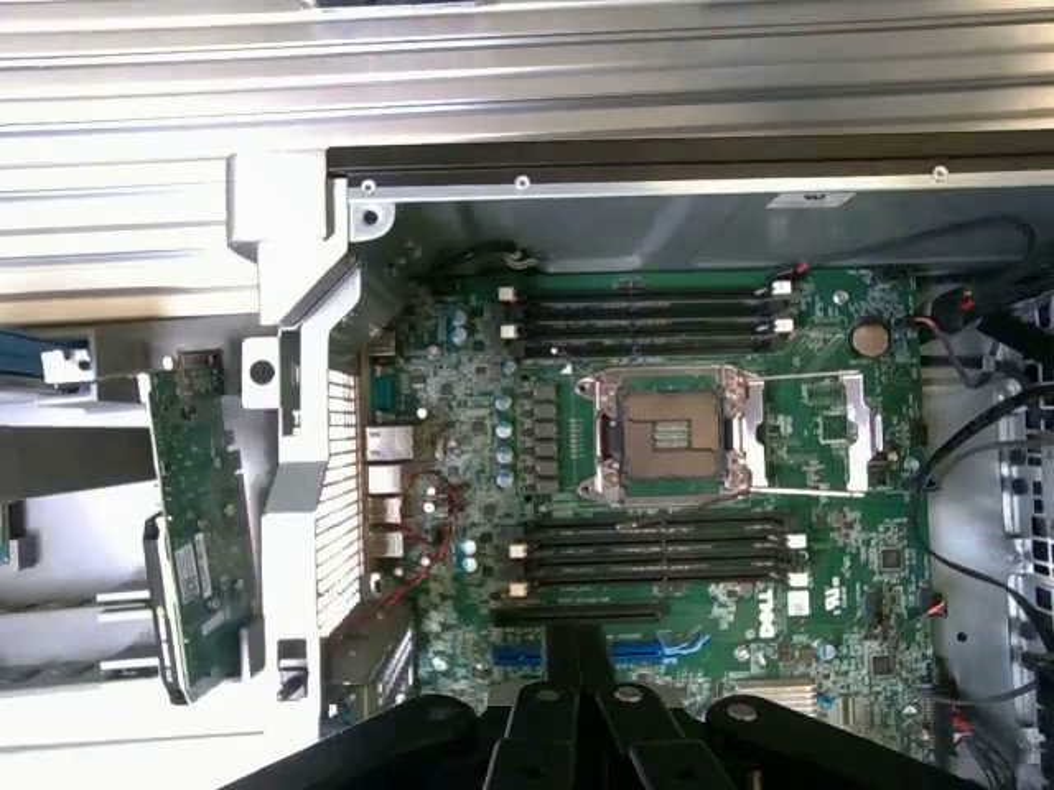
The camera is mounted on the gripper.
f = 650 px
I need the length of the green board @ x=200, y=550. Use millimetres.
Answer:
157
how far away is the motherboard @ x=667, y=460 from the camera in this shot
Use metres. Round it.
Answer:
0.36
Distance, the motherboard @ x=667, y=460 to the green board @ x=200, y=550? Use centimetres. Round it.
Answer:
24
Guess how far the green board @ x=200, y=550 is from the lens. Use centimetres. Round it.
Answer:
31
